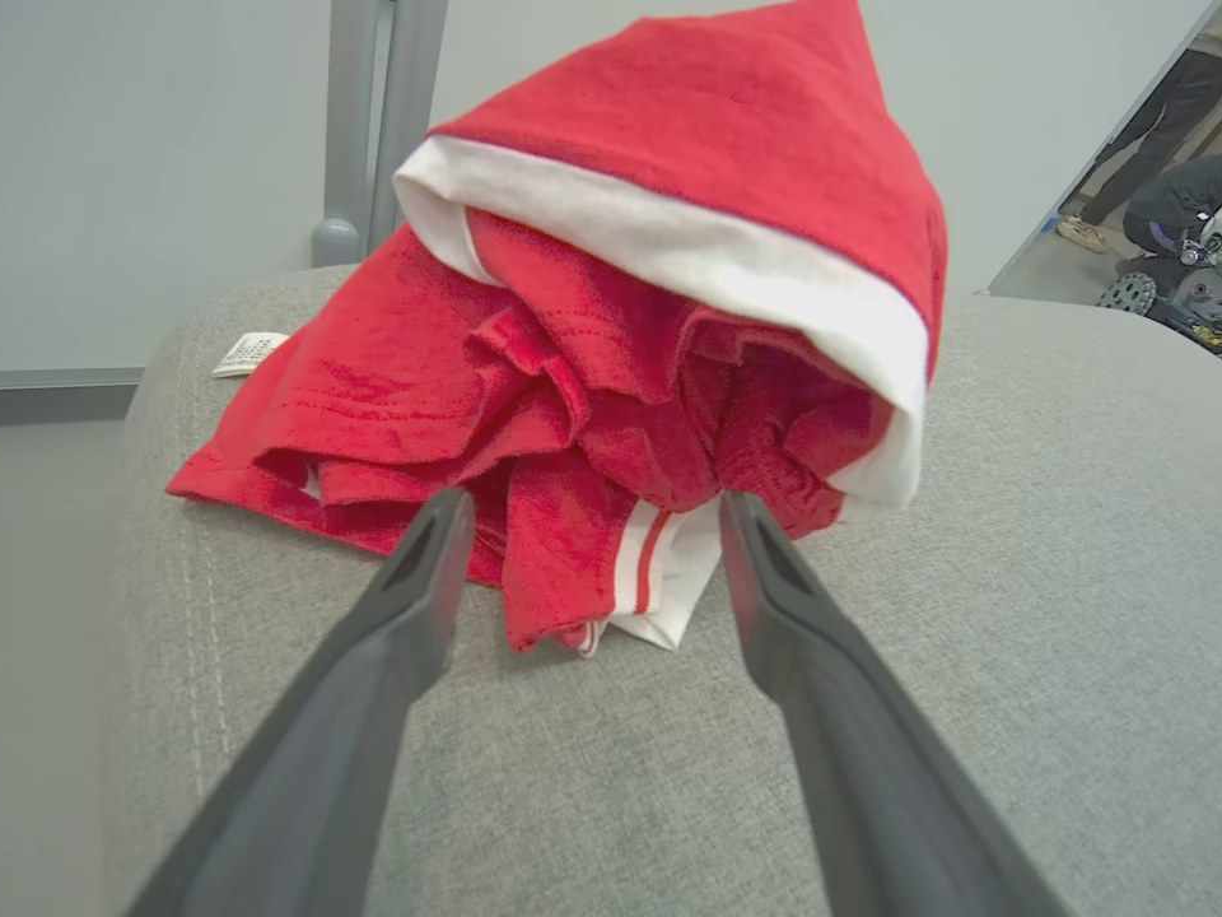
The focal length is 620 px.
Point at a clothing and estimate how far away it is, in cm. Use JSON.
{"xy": [649, 383], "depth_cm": 14.1}
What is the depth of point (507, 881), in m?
0.137
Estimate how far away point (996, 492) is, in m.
0.285
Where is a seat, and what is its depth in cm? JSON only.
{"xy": [1095, 575], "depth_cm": 26.2}
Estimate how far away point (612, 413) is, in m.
0.147
